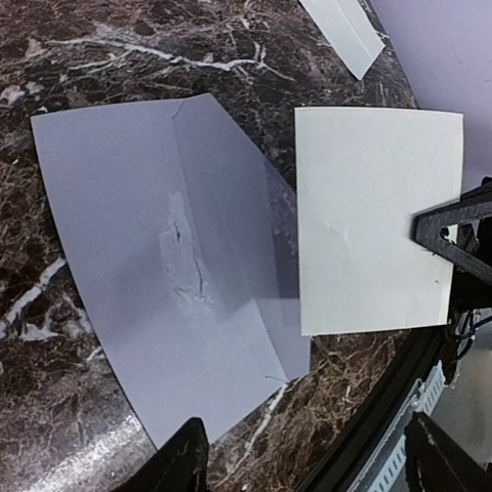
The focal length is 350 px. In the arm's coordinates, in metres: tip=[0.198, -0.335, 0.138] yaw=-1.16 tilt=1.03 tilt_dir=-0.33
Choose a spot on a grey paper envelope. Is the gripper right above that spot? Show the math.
Grey paper envelope: at (175, 215)
Where the gripper would land: (143, 386)
Error right in the image ≈ 0.014 m
Error up in the image ≈ 0.103 m
Image right, in the arm's axes = (cos(yaw), sin(yaw)) = (cos(-1.16), sin(-1.16)) = (0.399, -0.917)
Image up, in the arm's axes = (-sin(yaw), cos(yaw)) = (0.917, 0.399)
Move = error right × image right + error up × image up = 0.014 × (0.399, -0.917) + 0.103 × (0.917, 0.399) = (0.100, 0.028) m
New position = tip + move = (0.198, -0.335) + (0.100, 0.028) = (0.298, -0.307) m
Distance to move = √(0.100² + 0.028²) = 0.104 m
Lined up (within 0.02 m)? 0.104 ≥ 0.02, so no
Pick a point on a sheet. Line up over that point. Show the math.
Sheet: at (375, 166)
Where the gripper would land: (143, 386)
Error right in the image ≈ 0.063 m
Error up in the image ≈ 0.112 m
Image right, in the arm's axes = (cos(yaw), sin(yaw)) = (cos(-1.16), sin(-1.16)) = (0.399, -0.917)
Image up, in the arm's axes = (-sin(yaw), cos(yaw)) = (0.917, 0.399)
Move = error right × image right + error up × image up = 0.063 × (0.399, -0.917) + 0.112 × (0.917, 0.399) = (0.128, -0.013) m
New position = tip + move = (0.198, -0.335) + (0.128, -0.013) = (0.326, -0.348) m
Distance to move = √(0.128² + (-0.013)²) = 0.129 m
Lined up before the move (within 0.02 m)? 0.129 ≥ 0.02, so no
